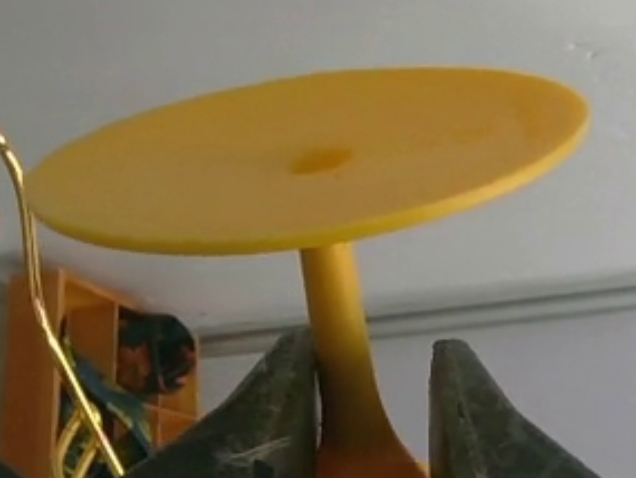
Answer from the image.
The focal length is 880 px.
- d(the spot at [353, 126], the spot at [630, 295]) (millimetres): 774
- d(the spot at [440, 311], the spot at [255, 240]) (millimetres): 812
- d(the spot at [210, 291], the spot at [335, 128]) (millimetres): 714
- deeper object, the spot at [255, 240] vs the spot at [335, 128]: spot at [335, 128]
